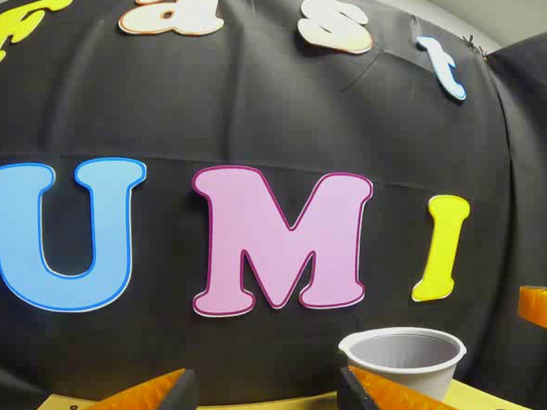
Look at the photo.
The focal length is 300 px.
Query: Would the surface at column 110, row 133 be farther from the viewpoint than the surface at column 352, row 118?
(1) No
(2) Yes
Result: (1)
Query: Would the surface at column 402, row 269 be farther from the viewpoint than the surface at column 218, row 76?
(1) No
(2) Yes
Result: (2)
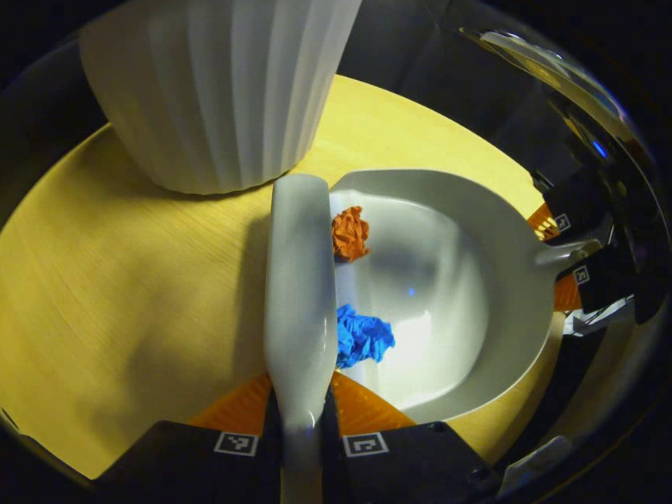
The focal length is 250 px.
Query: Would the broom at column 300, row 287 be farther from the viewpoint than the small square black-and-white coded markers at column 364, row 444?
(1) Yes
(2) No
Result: (1)
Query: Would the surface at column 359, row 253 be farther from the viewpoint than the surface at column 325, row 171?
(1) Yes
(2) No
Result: (2)
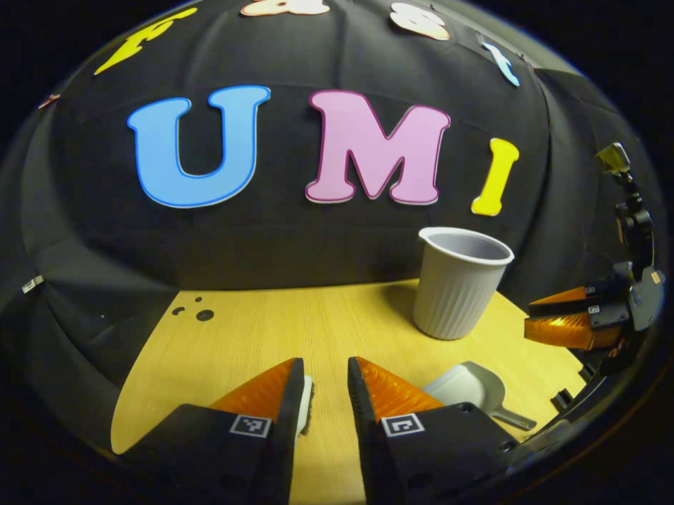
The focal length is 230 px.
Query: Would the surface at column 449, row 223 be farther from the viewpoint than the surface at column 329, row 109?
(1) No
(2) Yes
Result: (2)
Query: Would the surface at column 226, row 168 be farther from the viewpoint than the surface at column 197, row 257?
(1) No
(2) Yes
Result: (1)
